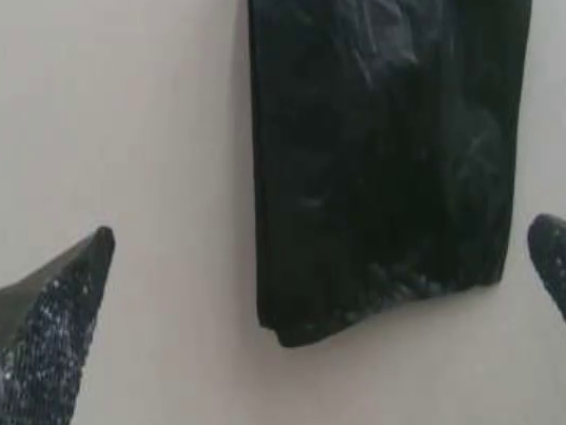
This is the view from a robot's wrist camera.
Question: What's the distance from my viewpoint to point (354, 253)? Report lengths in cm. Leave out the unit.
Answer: 49.9

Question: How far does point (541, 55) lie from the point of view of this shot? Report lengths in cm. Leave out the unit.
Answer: 56.0

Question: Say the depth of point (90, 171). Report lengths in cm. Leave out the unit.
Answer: 45.3

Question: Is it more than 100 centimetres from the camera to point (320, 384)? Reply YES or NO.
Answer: NO

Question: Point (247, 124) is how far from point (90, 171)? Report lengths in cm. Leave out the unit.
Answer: 14.5

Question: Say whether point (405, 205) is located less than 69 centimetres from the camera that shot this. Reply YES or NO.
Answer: YES

